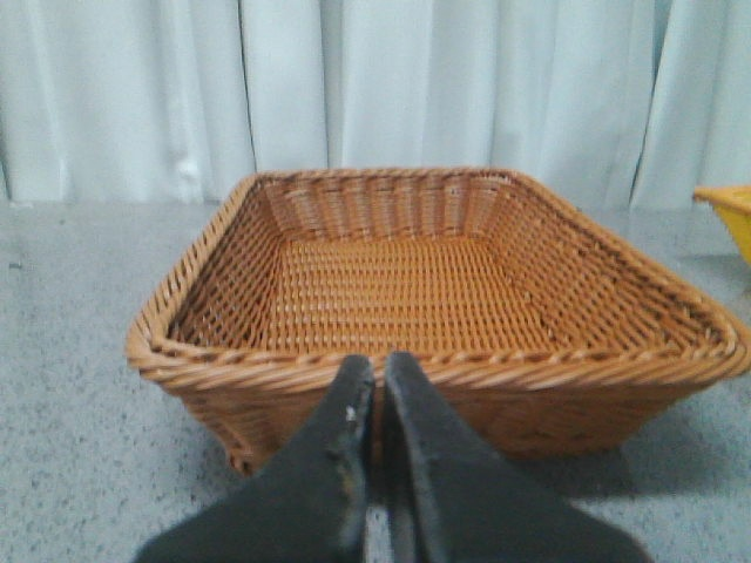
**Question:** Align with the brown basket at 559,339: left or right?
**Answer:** right

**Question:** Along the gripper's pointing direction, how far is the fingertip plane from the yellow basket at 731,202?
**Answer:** 324 millimetres

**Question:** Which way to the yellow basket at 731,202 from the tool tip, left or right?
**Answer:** right

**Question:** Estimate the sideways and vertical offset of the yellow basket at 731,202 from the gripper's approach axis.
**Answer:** right 271 millimetres / down 43 millimetres

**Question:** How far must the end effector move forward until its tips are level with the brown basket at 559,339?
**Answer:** 196 millimetres

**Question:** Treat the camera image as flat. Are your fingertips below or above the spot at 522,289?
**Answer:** below

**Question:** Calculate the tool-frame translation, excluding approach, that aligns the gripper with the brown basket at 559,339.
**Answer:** right 107 millimetres / down 88 millimetres

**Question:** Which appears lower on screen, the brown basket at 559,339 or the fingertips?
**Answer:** the fingertips

